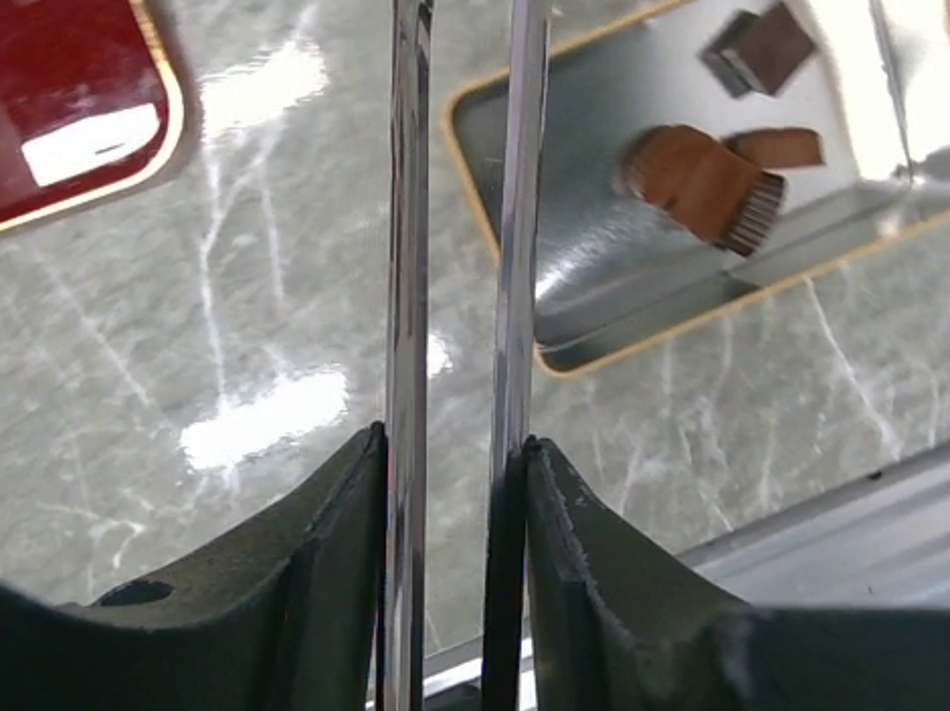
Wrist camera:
**Is a left pan the correct fix for the chocolate @ 756,53 being off-centre?**
no

**Would a gripper nudging the red tray @ 15,93 straight to the image's vertical midline push it right or left?**
right

**Turning the image 90 degrees clockwise, in which half would the red tray @ 15,93 land, top or bottom?**
top

